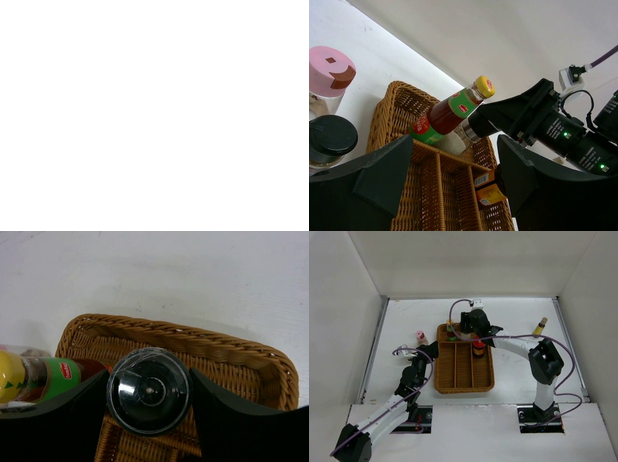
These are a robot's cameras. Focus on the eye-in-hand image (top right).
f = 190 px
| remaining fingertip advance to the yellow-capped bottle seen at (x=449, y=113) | 10.5 centimetres |
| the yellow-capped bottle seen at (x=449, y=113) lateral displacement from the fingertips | 1.1 centimetres to the left |
